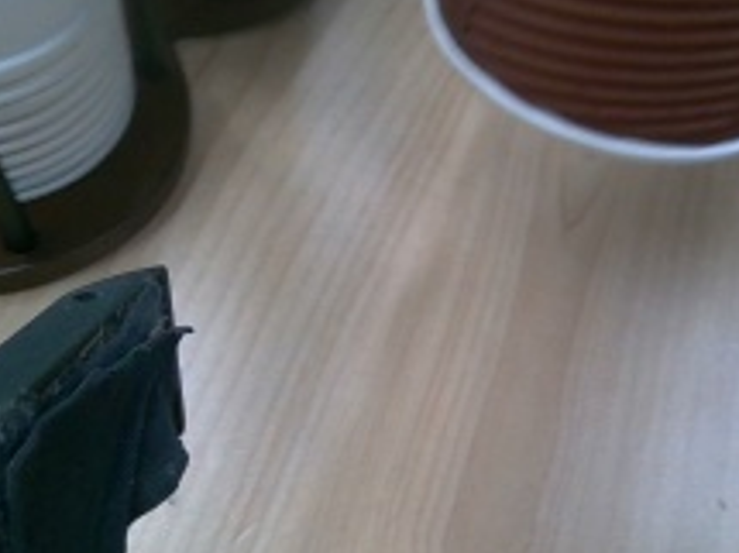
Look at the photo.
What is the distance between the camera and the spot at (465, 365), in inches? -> approximately 8.2in
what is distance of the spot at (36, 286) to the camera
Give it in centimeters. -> approximately 20.0cm
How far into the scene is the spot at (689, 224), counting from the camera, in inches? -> approximately 9.6in
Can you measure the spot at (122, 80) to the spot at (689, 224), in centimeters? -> approximately 18.0cm
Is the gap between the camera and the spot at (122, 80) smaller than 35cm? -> yes
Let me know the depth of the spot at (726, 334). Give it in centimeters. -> approximately 22.5cm
